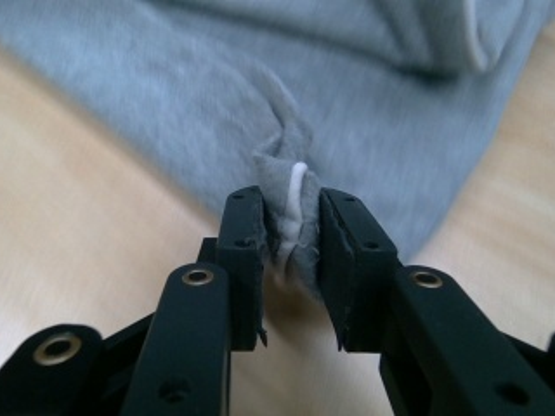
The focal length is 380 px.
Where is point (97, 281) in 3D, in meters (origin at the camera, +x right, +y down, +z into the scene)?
(-0.054, 0.022, 0.110)

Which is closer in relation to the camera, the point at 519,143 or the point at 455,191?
the point at 455,191

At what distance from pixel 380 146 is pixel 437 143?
0.021m

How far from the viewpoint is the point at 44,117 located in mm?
135

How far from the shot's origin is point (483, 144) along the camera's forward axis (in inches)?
5.56

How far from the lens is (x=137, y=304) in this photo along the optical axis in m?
0.109

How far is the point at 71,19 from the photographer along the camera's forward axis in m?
0.158

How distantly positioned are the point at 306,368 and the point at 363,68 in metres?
0.122

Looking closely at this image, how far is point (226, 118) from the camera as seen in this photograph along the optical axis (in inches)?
5.40

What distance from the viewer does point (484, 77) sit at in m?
0.154

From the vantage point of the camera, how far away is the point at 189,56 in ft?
0.514

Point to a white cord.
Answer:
[293, 203]

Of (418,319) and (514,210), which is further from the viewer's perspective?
(514,210)

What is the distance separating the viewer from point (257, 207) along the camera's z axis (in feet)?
0.301

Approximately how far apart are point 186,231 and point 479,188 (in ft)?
0.344

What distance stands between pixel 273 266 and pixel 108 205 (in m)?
0.062

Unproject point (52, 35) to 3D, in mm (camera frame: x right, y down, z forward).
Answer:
(-94, -72, 152)

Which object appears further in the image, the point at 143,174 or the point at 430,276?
the point at 143,174
